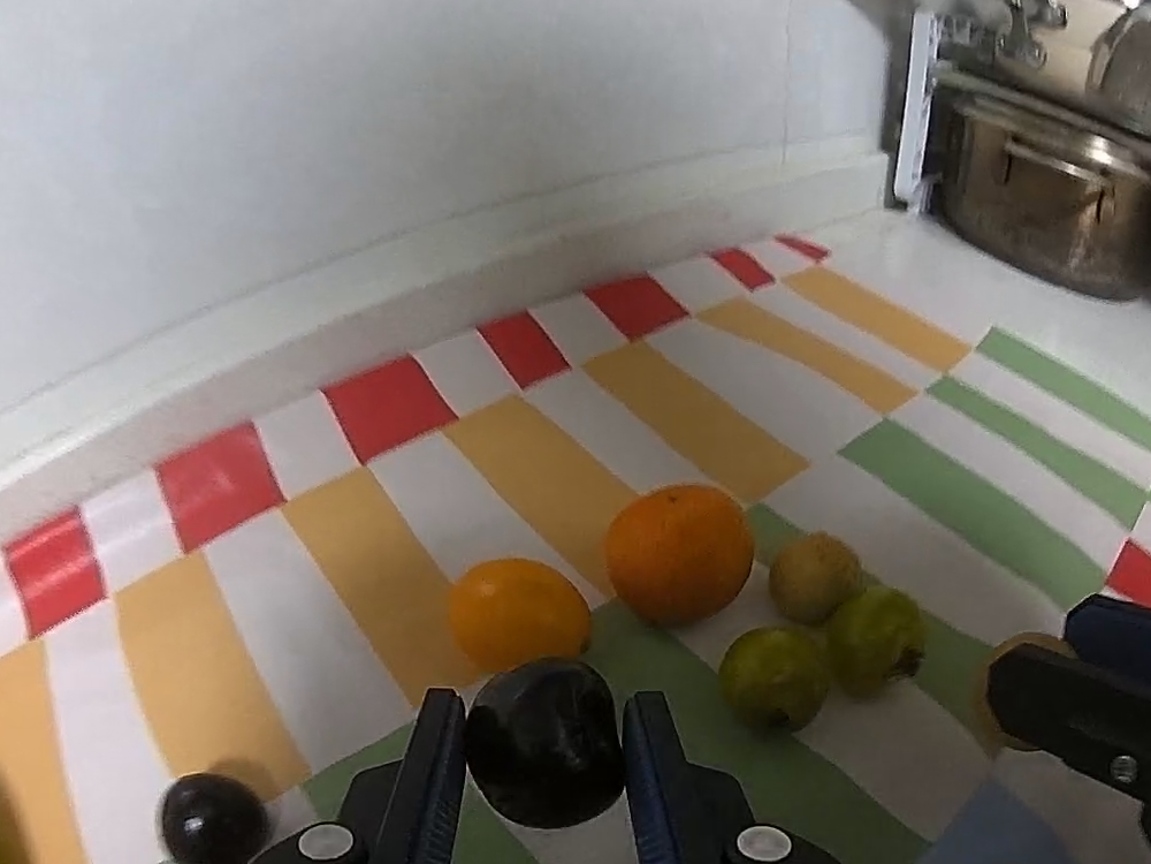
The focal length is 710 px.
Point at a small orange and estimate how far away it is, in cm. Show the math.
Position in the image: (681, 546)
Endpoints: (611, 583), (749, 524)
Size in the image = √((749 − 611)² + (583 − 524)²) = 150 px
Real size ≈ 4.2 cm
Distance = focal length × real size / size in the image = 710 × 4.2 / 150 = 19.9 cm
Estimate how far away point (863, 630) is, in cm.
16.7
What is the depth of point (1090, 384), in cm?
27.0
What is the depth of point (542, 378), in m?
0.296
